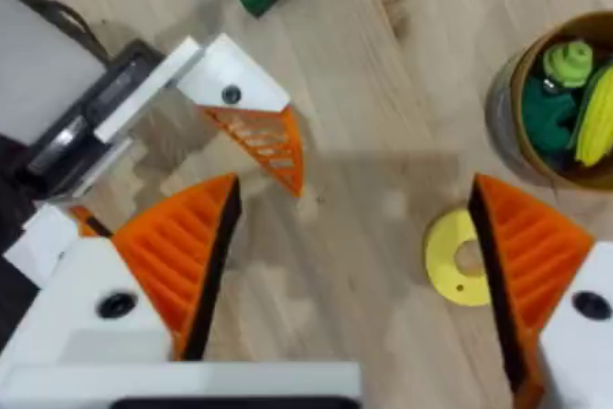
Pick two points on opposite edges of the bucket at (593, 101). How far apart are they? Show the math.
True size ≈ 13.7 cm
Endpoints: (593, 12), (593, 189)
Size in pixels = 189 − 12 = 177 px
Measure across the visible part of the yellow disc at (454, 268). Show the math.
True size ≈ 8.2 cm
Endpoints: (443, 217), (463, 303)
Size in pixels = √((463 − 443)² + (303 − 217)²) = 88 px
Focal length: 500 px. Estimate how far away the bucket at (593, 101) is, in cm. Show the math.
Depth = focal length × true size / size in pixels = 500 × 13.7 / 177 = 38.7 cm
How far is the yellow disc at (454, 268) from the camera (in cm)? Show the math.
Depth = focal length × true size / size in pixels = 500 × 8.2 / 88 = 46.6 cm
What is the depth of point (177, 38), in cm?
45.3
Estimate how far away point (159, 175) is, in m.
0.457
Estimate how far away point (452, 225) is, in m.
0.455
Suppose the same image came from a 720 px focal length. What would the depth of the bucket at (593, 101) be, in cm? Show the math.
Depth = focal length × true size / size in pixels = 720 × 13.7 / 177 = 55.7 cm
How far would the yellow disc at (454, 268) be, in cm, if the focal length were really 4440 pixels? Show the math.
Depth = focal length × true size / size in pixels = 4440 × 8.2 / 88 = 413.7 cm
